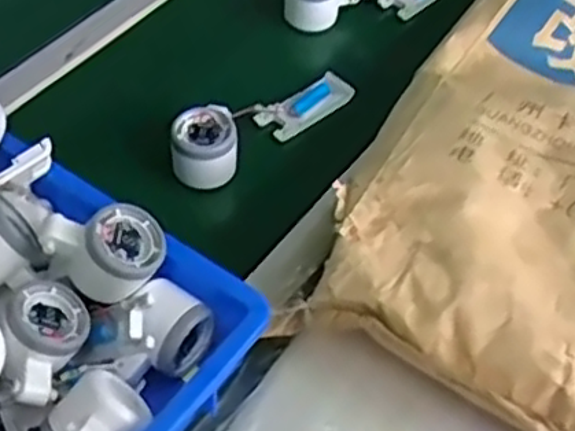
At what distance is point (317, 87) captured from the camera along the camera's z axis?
2.762ft

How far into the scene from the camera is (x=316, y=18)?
899 millimetres

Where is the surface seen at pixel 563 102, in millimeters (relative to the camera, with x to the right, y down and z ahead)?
(249, -102, 757)

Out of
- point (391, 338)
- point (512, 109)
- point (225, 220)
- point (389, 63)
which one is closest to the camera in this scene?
point (391, 338)

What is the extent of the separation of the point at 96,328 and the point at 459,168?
1.009 ft

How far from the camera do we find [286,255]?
2.355ft

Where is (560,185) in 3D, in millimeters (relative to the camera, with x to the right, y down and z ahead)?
(220, -24, 672)

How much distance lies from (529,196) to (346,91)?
241mm

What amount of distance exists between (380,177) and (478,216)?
0.082 m

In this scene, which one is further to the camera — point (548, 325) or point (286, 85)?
point (286, 85)

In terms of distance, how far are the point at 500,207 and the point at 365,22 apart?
36.1 centimetres

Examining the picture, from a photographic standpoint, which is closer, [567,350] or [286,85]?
[567,350]

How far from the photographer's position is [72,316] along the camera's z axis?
58.0cm

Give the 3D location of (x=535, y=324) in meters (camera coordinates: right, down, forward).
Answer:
(0.174, 0.076, 0.582)

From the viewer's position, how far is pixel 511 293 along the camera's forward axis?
1.950ft

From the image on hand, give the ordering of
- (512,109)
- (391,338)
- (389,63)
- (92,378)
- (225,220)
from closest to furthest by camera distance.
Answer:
1. (92,378)
2. (391,338)
3. (512,109)
4. (225,220)
5. (389,63)

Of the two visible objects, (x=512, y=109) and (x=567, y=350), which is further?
(x=512, y=109)

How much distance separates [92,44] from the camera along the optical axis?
885mm

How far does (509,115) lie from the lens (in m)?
0.716

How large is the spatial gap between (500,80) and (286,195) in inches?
8.98

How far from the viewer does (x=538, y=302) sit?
1.966 ft

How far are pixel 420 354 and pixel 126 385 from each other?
21.0 cm

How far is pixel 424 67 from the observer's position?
2.621 ft
